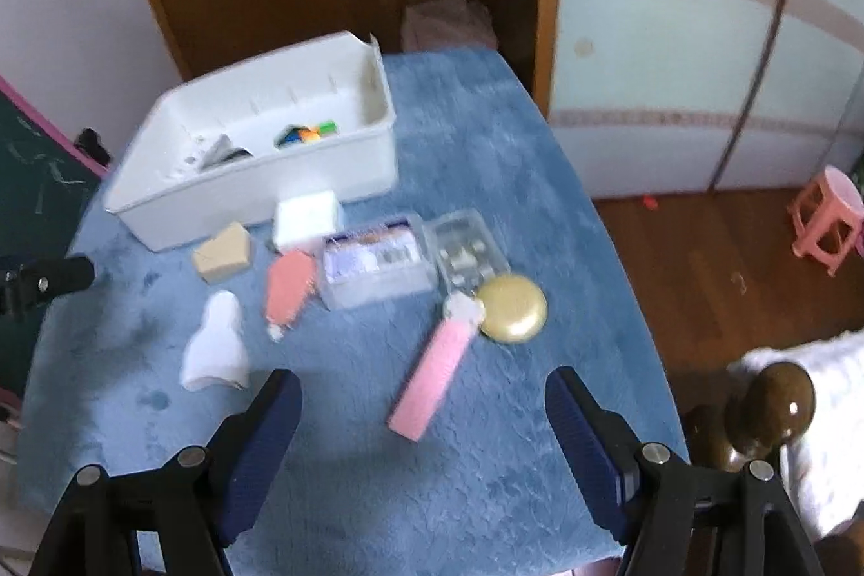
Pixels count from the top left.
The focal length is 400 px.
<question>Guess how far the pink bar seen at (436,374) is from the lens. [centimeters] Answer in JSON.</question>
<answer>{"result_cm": 24.7}</answer>
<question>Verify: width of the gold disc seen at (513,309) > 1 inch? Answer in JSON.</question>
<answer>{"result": true}</answer>
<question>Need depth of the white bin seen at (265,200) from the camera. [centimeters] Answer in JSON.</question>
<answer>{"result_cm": 34.1}</answer>
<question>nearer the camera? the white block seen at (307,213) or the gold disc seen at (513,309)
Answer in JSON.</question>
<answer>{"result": "gold disc"}</answer>
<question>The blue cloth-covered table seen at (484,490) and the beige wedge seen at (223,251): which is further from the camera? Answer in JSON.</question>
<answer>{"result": "beige wedge"}</answer>
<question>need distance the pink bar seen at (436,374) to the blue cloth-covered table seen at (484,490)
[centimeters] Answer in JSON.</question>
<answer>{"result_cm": 8.2}</answer>
